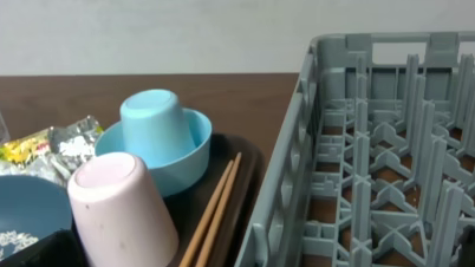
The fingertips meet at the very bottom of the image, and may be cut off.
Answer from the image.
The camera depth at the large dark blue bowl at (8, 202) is 34 cm.
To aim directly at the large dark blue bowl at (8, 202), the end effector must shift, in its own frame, down.
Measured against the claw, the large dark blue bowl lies left.
